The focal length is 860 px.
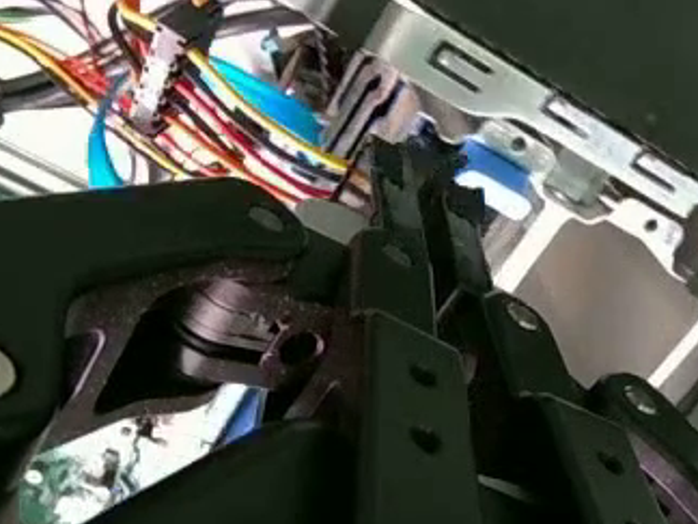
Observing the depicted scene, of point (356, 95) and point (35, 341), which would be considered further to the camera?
point (356, 95)

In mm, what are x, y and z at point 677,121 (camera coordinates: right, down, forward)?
(61, -26, 158)

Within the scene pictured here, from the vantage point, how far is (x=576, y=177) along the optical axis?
18.2cm

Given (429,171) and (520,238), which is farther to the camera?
(520,238)

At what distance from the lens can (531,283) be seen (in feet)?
1.049

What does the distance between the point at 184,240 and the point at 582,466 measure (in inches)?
2.01

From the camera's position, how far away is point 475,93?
0.160 meters

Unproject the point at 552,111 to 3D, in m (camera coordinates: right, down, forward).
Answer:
(0.039, -0.029, 0.161)

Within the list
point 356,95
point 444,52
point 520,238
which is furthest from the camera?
point 356,95

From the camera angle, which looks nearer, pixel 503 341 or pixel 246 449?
pixel 246 449

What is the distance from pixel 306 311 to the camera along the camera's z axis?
0.111 meters

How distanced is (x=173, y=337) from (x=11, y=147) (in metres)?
0.248

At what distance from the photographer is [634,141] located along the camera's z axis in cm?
16.4

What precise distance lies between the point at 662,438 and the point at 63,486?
331mm

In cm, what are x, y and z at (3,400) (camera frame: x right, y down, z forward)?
(-2.8, 1.1, 6.8)

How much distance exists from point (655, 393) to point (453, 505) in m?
0.060

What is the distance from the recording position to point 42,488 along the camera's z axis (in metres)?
0.386

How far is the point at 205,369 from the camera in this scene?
10.8 cm

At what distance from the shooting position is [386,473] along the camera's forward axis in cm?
7.6

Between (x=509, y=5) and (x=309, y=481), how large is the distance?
9.9 centimetres

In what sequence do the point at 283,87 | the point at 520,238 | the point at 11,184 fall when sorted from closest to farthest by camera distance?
1. the point at 520,238
2. the point at 283,87
3. the point at 11,184

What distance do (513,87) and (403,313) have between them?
6.5 cm

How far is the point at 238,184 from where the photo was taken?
0.381 feet
